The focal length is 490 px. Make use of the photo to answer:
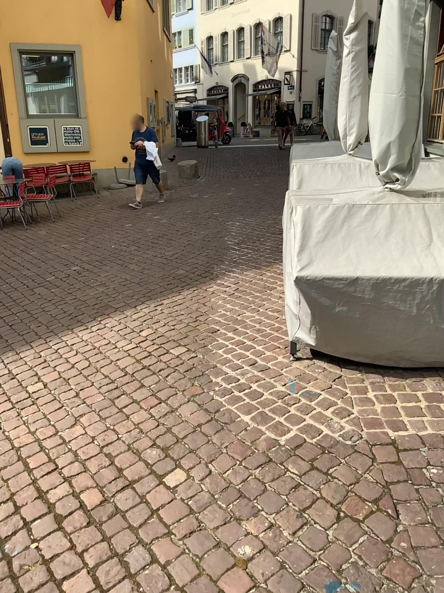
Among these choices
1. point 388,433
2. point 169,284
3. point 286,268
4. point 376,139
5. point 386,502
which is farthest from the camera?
point 169,284

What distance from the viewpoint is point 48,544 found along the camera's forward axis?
6.01 ft

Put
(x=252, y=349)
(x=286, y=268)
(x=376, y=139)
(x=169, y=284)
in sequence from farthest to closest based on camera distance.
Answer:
(x=169, y=284), (x=252, y=349), (x=376, y=139), (x=286, y=268)

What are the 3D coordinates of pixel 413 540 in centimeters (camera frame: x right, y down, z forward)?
(67, 86, 170)

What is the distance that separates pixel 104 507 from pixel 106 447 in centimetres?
39

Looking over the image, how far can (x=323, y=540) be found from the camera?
5.64ft

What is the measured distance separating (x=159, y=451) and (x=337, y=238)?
1.43 meters

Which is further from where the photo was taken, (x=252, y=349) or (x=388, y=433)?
(x=252, y=349)

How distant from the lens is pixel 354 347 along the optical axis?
2.80m

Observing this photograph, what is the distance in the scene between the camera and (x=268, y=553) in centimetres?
168

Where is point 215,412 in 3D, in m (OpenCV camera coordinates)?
(-0.03, 0.62, 2.51)

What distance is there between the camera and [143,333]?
138 inches

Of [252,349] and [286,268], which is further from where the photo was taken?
[252,349]

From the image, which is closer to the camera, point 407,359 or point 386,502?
point 386,502

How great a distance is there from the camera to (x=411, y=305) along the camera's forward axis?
256 cm

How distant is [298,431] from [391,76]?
1.98 meters

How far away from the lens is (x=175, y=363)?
9.96 ft

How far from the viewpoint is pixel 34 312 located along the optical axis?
414 centimetres

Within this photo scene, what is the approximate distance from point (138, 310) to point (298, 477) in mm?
2238

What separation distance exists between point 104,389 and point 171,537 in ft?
3.94

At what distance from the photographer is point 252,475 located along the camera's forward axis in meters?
2.06

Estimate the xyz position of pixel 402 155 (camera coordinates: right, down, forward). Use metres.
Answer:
(1.07, -0.80, 2.92)

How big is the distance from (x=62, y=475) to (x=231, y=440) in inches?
30.2
